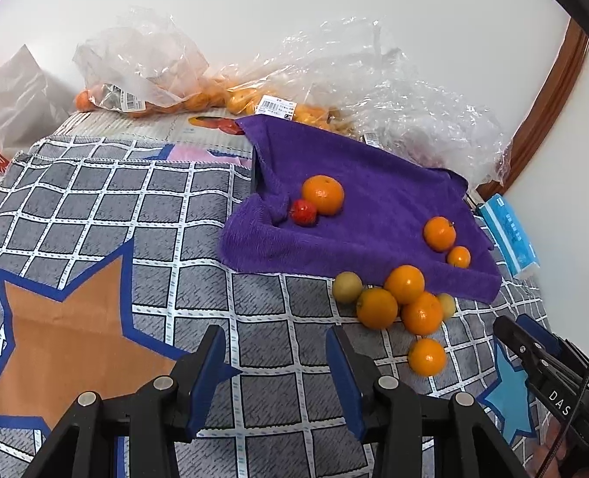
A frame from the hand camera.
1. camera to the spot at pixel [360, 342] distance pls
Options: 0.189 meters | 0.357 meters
0.189 meters
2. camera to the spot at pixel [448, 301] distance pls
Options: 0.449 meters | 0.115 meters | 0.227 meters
0.227 meters
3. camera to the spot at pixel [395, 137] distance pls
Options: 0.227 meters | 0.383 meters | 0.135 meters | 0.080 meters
0.383 meters
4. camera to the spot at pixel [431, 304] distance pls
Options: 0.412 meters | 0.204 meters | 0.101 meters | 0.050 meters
0.204 meters
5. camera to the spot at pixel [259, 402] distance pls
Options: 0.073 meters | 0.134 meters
0.134 meters
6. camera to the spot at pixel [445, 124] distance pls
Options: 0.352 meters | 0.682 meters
0.352 meters
